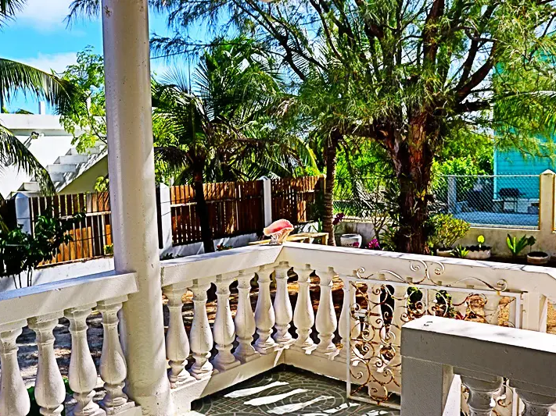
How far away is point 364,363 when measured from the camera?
133 inches

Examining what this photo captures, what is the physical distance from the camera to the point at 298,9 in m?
5.33

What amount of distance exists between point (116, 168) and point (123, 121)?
0.72 ft

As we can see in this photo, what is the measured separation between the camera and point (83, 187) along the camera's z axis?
1254 cm

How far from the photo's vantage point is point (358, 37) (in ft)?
15.1

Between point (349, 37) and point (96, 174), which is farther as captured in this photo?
point (96, 174)

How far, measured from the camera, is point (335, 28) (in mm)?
4999

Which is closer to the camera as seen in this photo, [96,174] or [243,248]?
[243,248]

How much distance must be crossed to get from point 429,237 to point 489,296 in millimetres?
3093

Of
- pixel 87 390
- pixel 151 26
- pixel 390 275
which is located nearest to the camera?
pixel 87 390

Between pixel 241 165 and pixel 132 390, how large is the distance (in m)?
9.41

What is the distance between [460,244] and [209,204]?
464 cm

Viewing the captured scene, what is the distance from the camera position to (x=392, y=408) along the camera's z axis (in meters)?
3.20

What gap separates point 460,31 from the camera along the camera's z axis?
14.4ft

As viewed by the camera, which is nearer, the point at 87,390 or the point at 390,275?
the point at 87,390

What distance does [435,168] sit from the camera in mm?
7796

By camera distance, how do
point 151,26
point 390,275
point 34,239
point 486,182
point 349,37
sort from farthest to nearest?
point 486,182 > point 34,239 > point 151,26 > point 349,37 > point 390,275

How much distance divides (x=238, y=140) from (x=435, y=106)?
5.68 meters

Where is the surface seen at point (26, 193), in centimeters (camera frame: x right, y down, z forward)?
(-398, -22, 936)

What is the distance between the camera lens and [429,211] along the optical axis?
6.31 metres

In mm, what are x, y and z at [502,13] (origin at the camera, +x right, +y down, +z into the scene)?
(1511, -1311, 4027)

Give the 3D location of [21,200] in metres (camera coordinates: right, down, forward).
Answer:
(-3.66, -0.10, 8.44)

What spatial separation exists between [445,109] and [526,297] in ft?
7.91
